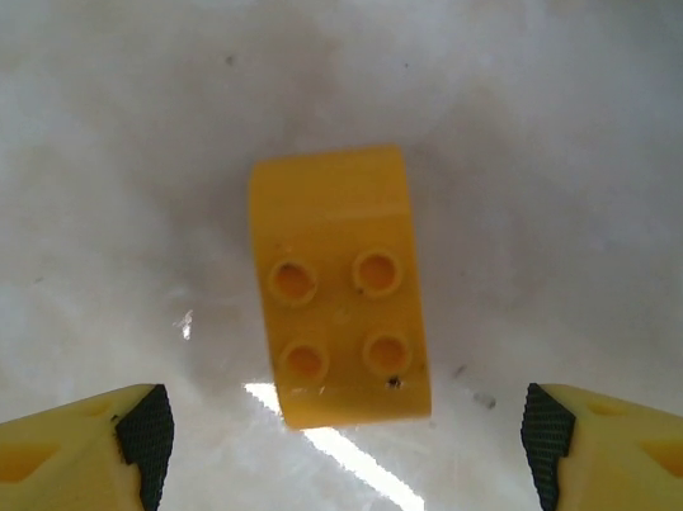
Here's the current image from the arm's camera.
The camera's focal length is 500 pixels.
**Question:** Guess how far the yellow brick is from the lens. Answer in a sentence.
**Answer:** From where the picture was taken, the yellow brick is about 9.7 centimetres away.

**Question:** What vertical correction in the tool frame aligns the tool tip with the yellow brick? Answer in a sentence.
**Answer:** Looking through the wrist camera, the vertical separation between the gripper's forward line and the yellow brick is 1.9 centimetres up.

